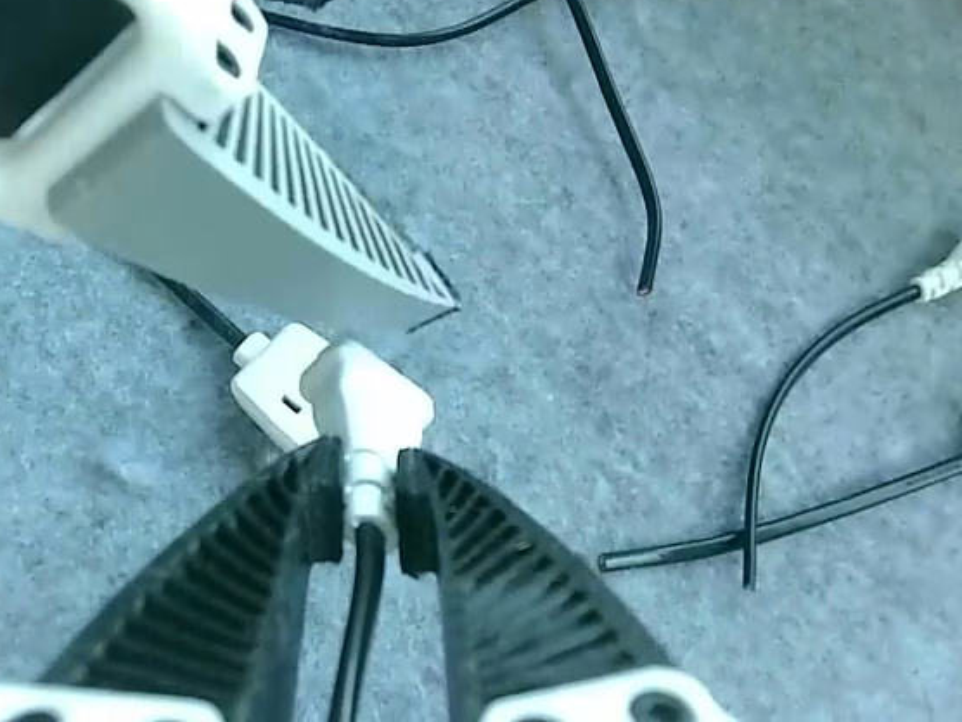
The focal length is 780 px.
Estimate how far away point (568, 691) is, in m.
0.073
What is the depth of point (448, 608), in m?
0.091
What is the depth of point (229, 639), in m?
0.083
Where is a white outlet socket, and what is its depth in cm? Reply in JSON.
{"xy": [274, 383], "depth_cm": 21.2}
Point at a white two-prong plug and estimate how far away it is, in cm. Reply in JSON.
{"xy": [371, 397], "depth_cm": 13.7}
